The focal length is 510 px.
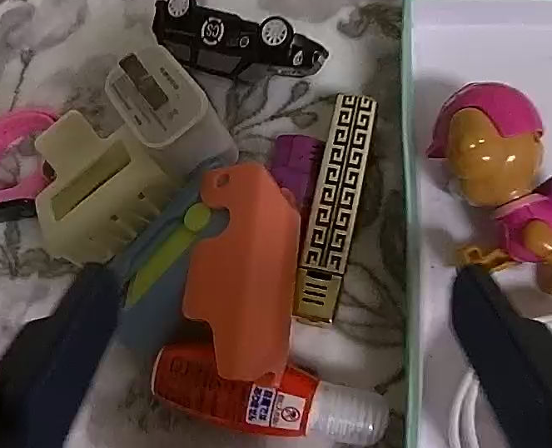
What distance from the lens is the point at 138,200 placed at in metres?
0.175

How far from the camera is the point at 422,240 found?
0.176 meters

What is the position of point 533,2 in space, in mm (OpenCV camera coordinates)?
(108, -88, 179)

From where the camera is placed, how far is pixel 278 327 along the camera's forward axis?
0.478 ft

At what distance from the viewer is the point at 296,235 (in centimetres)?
16.1

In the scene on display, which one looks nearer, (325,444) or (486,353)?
(486,353)

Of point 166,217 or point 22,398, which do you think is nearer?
point 22,398

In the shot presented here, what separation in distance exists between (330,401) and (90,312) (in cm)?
8.6

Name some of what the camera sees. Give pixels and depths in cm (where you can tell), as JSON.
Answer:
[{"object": "glue bottle", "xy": [266, 400], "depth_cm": 15.4}, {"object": "gold-patterned black bar", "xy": [339, 204], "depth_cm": 16.8}, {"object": "white cable", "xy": [467, 433]}, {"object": "black toy car", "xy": [237, 42], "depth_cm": 18.4}]

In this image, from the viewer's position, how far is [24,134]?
0.726 ft

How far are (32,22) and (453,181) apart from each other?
0.233 m

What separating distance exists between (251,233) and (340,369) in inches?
2.32

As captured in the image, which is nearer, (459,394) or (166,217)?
(459,394)

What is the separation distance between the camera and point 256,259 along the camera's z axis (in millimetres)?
150

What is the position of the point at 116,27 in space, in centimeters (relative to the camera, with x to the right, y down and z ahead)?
(-8.1, -9.5, 23.2)

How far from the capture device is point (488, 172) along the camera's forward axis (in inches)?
5.65

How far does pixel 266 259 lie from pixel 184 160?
4.9 centimetres

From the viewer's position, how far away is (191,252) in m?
0.164
